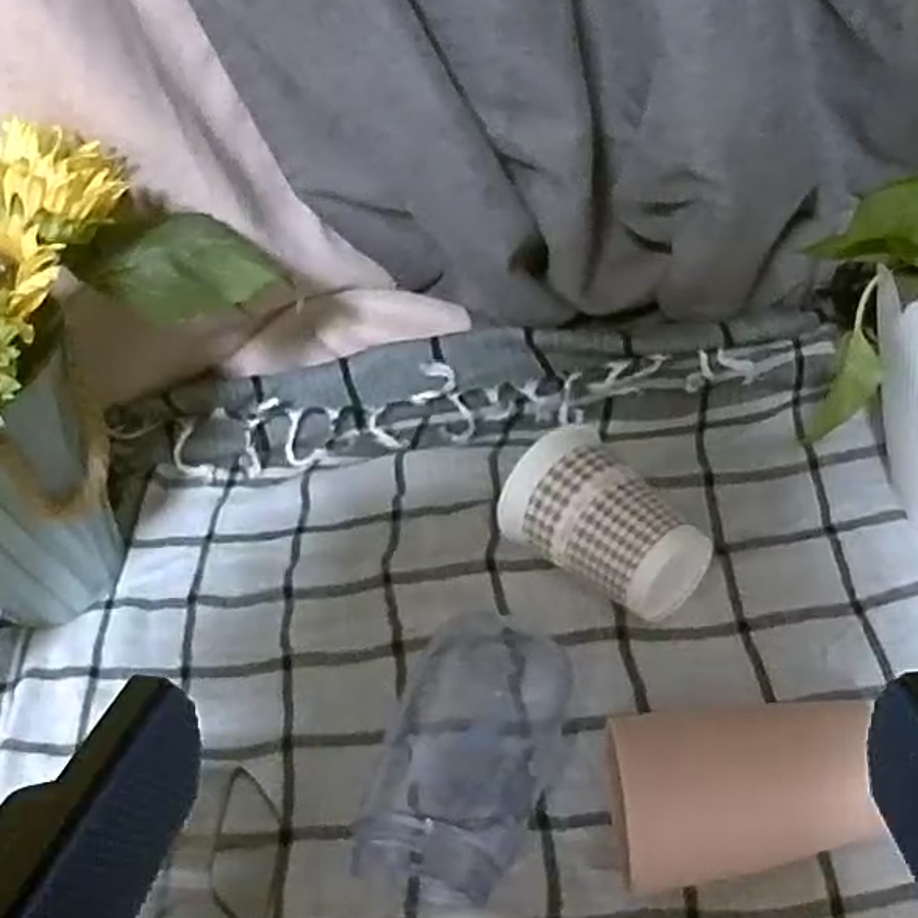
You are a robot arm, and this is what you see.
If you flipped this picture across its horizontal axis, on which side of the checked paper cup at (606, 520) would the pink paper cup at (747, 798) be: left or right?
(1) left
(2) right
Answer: (2) right
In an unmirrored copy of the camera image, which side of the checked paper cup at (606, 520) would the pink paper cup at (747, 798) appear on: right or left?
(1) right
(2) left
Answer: (1) right
